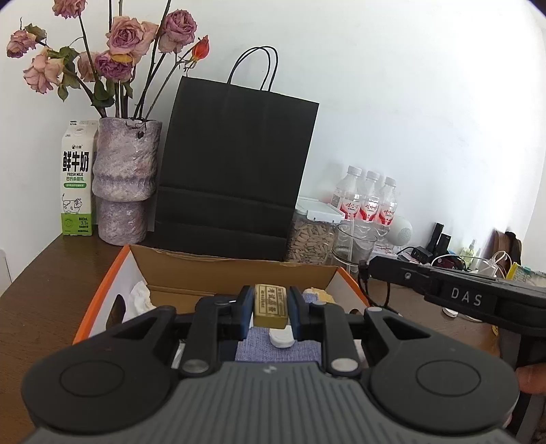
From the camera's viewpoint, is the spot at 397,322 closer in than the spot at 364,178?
Yes.
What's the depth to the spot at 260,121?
42 cm.
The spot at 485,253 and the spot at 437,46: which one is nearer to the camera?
The spot at 437,46.
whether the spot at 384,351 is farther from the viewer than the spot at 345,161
No.
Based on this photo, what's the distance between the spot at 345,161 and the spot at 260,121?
27 cm.
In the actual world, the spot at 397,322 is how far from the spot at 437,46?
88 cm.
